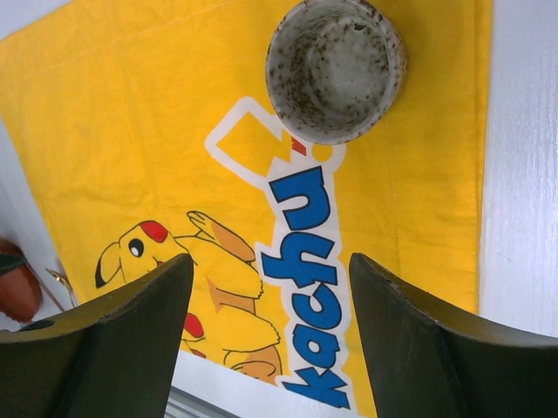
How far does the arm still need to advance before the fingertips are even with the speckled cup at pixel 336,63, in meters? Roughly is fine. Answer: approx. 0.11m
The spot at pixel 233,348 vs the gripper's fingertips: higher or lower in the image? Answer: lower
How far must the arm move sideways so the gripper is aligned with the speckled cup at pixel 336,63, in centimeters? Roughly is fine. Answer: right: 4cm
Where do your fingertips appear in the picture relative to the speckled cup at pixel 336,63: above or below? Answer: below
